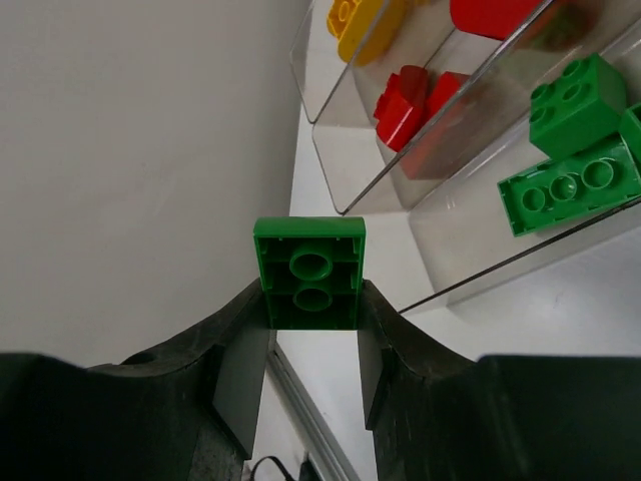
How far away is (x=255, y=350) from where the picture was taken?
11.4 centimetres

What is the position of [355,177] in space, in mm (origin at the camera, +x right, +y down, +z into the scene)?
(20, -45, 299)

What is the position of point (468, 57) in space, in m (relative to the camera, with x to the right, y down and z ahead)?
(0.086, -0.112, 0.242)

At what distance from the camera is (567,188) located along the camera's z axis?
186 millimetres

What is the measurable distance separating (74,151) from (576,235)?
0.465 m

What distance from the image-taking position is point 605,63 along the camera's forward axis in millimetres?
165

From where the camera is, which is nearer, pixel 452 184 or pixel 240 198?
pixel 452 184

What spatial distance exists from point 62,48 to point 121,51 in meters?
0.052

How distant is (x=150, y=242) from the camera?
495mm

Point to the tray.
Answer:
(376,178)

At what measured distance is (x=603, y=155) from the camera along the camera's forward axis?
0.170 meters

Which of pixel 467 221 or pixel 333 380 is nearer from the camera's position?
pixel 467 221

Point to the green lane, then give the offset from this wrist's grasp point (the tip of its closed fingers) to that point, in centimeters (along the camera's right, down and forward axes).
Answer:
[566, 185], offset (11.9, -4.4, 3.7)

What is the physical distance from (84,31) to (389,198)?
350mm

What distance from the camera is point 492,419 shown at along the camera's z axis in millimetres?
35

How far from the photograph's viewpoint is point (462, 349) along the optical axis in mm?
268

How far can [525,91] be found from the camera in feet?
0.626

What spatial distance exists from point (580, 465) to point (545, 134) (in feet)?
0.567

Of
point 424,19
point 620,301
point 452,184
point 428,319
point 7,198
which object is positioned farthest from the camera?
point 7,198

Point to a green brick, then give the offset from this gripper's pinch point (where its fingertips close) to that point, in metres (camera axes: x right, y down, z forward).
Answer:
(310, 271), offset (0.000, -0.009, -0.033)
